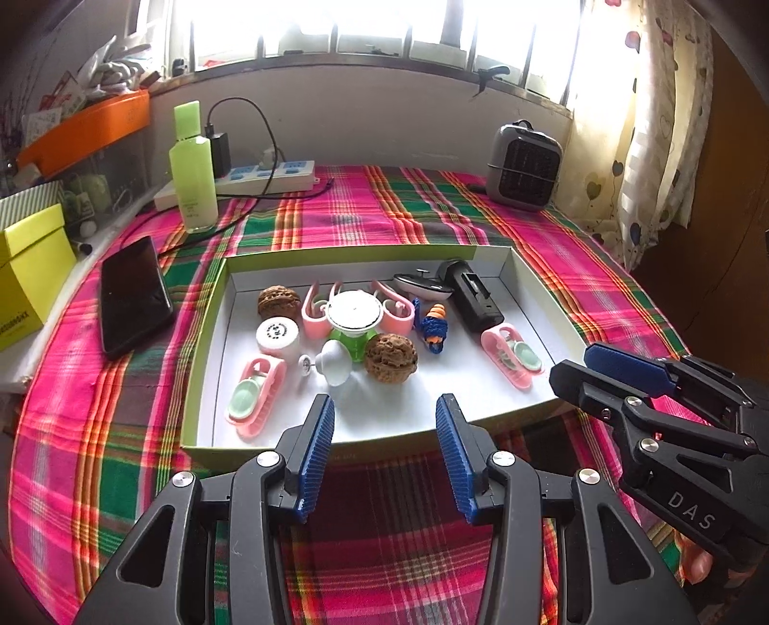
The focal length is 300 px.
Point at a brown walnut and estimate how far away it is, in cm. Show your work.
Pixel: (390, 357)
Edges: (363, 358), (417, 358)
Size in pixels = 417 - 363 = 54 px
True size ≈ 3.1 cm
Depth = focal length · true size / size in pixels = 300 · 3.1 / 54 = 17.2 cm
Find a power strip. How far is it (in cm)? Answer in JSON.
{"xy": [263, 175], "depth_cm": 35.2}
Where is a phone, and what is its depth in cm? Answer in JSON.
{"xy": [132, 293], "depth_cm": 19.4}
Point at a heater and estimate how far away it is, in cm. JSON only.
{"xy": [524, 165], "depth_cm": 36.2}
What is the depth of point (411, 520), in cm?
12.5
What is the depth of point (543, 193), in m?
0.389
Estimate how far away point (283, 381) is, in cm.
17.0
